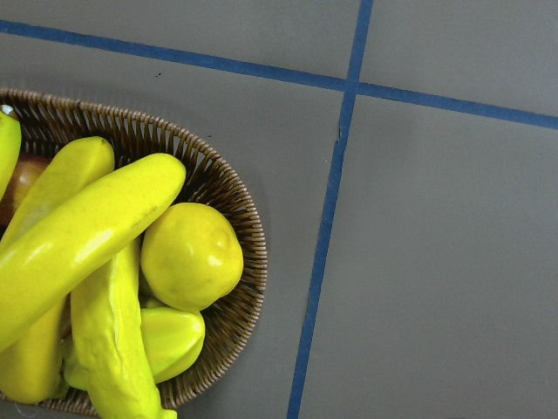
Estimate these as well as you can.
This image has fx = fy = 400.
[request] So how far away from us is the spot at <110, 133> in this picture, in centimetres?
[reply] Around 30.7 centimetres.
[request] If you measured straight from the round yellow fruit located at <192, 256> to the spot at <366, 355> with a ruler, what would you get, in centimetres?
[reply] Around 18.5 centimetres.
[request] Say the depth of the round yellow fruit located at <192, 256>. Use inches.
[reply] Around 10.4 inches.
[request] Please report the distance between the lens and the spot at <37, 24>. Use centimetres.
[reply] Around 32.7 centimetres.
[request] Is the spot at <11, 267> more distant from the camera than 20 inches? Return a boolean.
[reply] False
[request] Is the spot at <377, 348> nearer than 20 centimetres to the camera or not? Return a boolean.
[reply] False
